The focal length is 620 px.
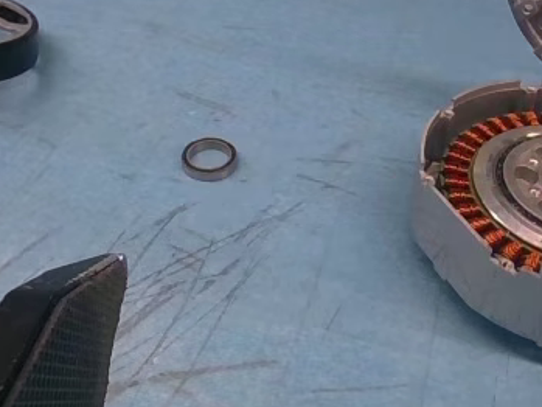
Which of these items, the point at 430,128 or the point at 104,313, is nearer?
the point at 104,313

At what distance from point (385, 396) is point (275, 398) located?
30 millimetres

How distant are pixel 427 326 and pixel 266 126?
0.105m

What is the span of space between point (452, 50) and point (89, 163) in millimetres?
174

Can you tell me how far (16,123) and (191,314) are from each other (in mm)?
120

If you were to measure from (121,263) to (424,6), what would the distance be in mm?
267

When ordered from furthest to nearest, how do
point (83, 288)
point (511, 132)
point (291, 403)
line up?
point (511, 132) → point (291, 403) → point (83, 288)

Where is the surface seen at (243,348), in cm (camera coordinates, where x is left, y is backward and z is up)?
(0.8, -17.6, -4.2)

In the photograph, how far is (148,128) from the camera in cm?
24.5

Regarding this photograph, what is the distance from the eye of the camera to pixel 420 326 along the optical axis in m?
0.183

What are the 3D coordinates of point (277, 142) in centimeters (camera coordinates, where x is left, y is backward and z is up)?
(-0.2, -24.1, 2.4)

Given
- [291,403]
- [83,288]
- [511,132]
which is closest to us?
[83,288]

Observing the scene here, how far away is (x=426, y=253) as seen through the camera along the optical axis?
19.8cm

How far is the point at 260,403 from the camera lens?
0.541ft

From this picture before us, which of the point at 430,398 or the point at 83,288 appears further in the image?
the point at 430,398

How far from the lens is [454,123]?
21.0 cm

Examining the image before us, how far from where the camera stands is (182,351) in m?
0.175

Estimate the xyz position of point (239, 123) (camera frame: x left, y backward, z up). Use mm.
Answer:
(13, -249, 32)

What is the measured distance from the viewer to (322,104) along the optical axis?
0.259 m

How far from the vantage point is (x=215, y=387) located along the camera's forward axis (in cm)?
16.8

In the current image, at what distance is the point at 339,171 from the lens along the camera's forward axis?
9.04 inches

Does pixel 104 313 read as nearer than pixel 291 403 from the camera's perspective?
Yes

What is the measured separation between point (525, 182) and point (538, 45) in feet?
0.184
